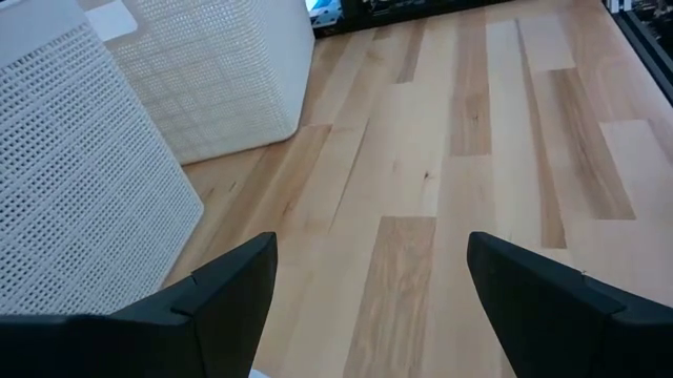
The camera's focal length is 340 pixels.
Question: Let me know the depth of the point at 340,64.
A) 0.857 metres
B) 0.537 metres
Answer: B)

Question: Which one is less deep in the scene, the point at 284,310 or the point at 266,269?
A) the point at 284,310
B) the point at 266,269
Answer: B)

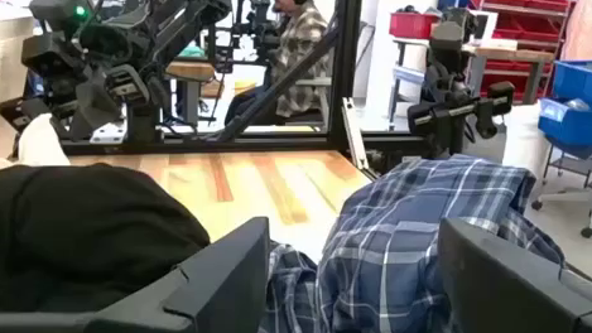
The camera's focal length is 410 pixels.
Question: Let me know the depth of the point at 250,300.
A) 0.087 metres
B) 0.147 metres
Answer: A)

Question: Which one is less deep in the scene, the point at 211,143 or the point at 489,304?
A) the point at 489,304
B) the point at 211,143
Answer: A)

